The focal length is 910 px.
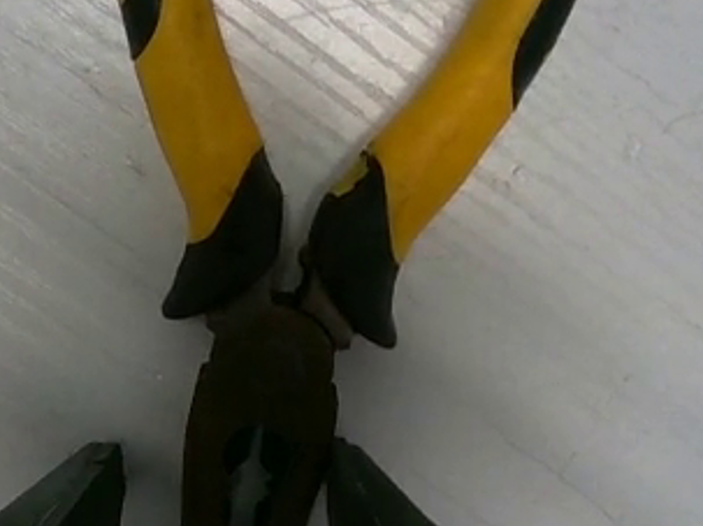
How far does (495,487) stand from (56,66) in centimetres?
9.7

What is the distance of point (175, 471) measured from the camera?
0.146 meters

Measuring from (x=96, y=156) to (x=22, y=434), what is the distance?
46 millimetres

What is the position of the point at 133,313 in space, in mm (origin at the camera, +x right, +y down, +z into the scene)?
(-34, 8, 141)

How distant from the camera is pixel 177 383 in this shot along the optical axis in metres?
0.143

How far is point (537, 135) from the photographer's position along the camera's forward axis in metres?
0.145

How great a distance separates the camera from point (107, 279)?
5.48 inches

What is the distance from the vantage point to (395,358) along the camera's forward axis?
0.147 meters

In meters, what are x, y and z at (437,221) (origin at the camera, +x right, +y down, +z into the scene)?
(0.013, -0.006, 0.145)

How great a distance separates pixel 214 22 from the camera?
126 mm

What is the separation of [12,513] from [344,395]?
59mm

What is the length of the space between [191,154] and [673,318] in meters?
0.082

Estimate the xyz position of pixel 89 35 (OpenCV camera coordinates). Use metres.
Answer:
(-0.038, -0.033, 0.133)

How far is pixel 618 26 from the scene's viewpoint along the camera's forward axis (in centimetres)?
14.3

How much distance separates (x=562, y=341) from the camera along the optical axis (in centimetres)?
15.1

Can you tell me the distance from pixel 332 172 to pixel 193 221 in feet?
0.078

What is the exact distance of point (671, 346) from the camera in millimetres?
153
